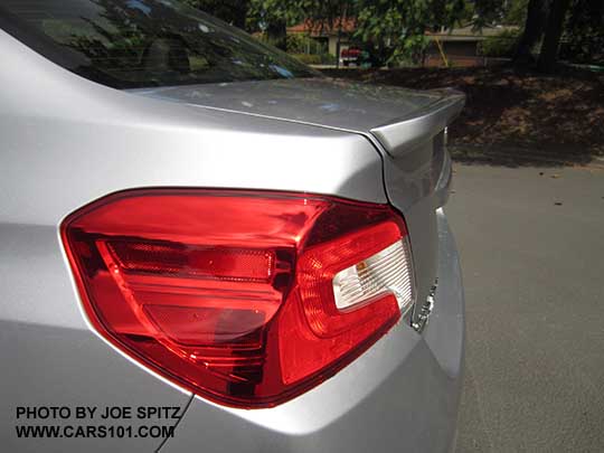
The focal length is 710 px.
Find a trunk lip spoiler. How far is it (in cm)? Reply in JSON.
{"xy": [420, 123], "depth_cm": 156.2}
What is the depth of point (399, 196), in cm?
152.9
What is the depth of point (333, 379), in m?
1.477
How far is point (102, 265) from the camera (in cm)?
146.0
